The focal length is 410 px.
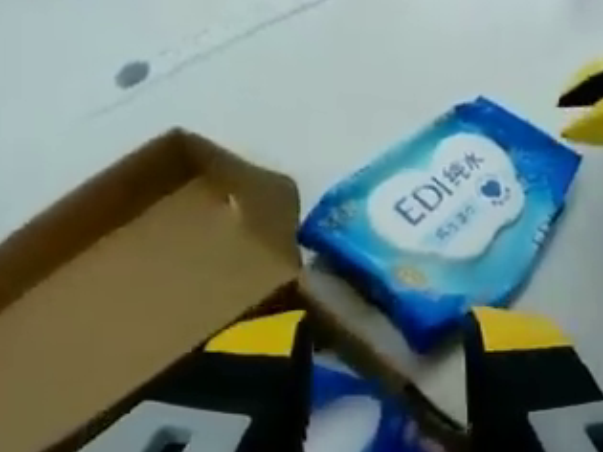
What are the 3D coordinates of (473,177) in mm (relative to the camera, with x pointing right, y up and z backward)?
(109, 29, -239)

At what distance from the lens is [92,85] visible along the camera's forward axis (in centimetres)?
37.7

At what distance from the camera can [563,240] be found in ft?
0.803

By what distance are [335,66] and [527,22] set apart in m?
0.245

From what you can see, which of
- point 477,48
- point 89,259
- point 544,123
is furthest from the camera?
point 477,48

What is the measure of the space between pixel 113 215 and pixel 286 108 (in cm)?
16.7

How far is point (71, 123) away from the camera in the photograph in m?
0.353

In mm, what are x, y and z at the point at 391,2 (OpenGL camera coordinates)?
(97, 253, -402)

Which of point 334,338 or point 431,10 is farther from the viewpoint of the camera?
point 431,10

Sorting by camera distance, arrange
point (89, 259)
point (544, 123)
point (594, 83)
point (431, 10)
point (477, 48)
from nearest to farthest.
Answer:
point (594, 83) → point (89, 259) → point (544, 123) → point (477, 48) → point (431, 10)

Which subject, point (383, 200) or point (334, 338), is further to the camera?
point (383, 200)

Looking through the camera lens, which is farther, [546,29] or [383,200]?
[546,29]

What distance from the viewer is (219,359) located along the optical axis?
9.3 cm

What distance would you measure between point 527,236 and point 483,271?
0.130 ft

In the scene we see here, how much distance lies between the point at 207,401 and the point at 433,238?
17.4 cm

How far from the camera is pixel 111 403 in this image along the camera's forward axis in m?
0.145

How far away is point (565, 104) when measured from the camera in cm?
21.3

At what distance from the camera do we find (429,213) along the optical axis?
0.228 metres

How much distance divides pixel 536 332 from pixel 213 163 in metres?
0.190

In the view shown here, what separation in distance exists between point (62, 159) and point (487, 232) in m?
0.356

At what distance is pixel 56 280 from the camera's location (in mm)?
249

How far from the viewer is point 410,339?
0.635ft

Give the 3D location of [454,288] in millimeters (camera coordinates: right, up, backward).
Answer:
(80, -36, -205)
